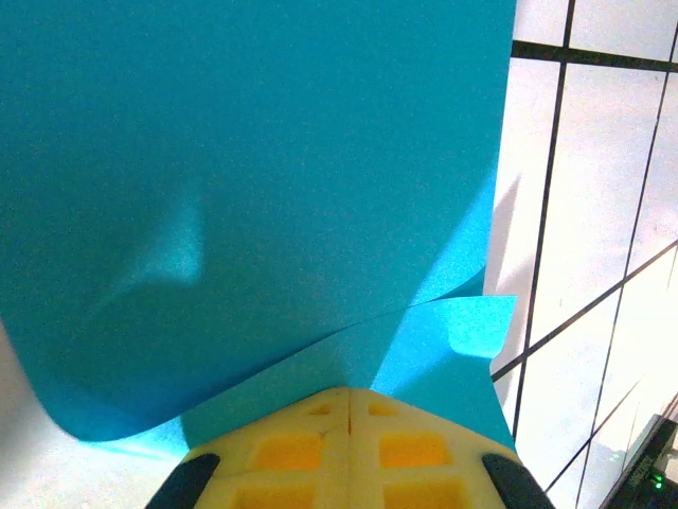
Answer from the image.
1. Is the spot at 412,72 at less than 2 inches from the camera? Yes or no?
no
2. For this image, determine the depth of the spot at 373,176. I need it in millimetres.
~82 millimetres
